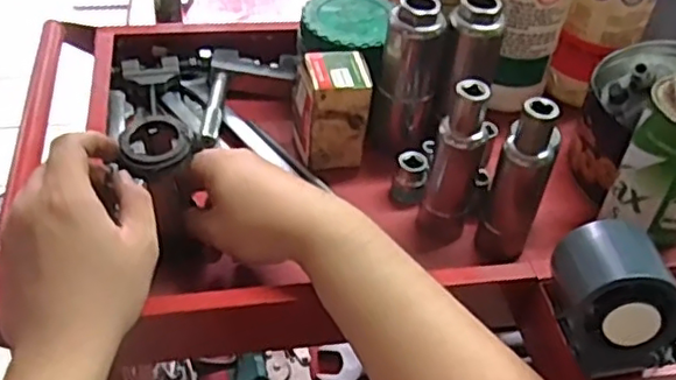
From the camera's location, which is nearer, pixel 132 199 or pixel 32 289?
pixel 32 289

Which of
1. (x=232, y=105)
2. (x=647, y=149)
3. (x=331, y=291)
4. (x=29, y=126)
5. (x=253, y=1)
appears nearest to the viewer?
(x=331, y=291)

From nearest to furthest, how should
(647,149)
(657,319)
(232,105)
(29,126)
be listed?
(657,319) < (647,149) < (29,126) < (232,105)

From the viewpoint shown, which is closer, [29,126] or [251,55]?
[29,126]

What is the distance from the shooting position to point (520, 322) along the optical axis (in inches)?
20.86

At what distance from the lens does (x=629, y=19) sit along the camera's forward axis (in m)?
0.663

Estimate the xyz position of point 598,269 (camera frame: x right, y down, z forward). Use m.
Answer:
(0.148, 0.045, 0.402)

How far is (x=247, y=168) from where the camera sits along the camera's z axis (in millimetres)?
479

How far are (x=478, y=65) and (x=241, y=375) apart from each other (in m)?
0.419

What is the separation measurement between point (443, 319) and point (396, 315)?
27 mm

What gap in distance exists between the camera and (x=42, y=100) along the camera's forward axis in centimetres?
60.6

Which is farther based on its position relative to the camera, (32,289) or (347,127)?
(347,127)

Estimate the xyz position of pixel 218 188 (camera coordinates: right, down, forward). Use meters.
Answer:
(-0.081, -0.001, 0.478)

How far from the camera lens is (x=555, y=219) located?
0.618 m

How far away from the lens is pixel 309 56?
609 mm

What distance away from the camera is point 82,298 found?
1.314 ft

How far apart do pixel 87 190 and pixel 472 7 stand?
34.1cm

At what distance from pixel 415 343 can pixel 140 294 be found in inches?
6.52

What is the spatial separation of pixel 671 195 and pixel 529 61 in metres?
0.236

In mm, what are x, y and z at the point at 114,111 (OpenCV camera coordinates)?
(-212, -75, 672)

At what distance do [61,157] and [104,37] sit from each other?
0.974ft

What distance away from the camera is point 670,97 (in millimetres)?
472

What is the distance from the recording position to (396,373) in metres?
0.405
